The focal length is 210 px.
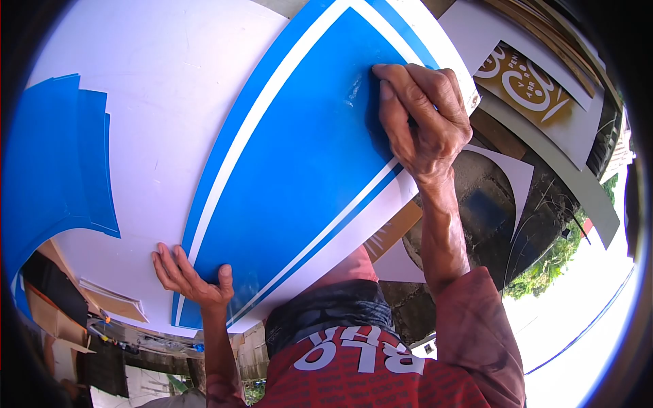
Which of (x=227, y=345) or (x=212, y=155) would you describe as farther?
(x=227, y=345)

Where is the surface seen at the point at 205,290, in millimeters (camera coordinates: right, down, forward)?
(-184, 127, 276)

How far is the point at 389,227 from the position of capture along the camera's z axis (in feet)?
3.323

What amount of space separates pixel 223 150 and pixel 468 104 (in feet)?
0.978

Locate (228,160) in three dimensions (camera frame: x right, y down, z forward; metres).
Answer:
(-0.086, -0.046, 0.176)

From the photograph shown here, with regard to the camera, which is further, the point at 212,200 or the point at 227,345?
the point at 227,345

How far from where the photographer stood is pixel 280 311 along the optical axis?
1.584 ft

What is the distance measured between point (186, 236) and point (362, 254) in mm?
431

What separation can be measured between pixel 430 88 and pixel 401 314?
1.005 metres

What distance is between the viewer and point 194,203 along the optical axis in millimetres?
198

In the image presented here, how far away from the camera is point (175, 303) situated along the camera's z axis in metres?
0.367

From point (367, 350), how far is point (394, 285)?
0.819m

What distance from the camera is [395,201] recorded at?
11.72 inches

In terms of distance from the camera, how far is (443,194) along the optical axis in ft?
0.709

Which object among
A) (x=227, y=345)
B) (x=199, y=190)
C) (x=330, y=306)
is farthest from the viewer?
(x=330, y=306)

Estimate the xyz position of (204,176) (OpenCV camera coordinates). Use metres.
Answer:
(-0.114, -0.033, 0.179)

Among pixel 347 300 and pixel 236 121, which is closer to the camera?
pixel 236 121

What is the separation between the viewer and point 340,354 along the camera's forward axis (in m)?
0.211

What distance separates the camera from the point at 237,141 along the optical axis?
0.165m

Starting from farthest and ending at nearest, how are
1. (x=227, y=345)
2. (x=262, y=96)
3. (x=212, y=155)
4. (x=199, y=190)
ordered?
(x=227, y=345), (x=199, y=190), (x=212, y=155), (x=262, y=96)

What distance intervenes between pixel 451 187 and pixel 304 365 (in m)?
0.286

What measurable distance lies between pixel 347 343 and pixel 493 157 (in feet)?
3.044

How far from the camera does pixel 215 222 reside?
22.7 cm
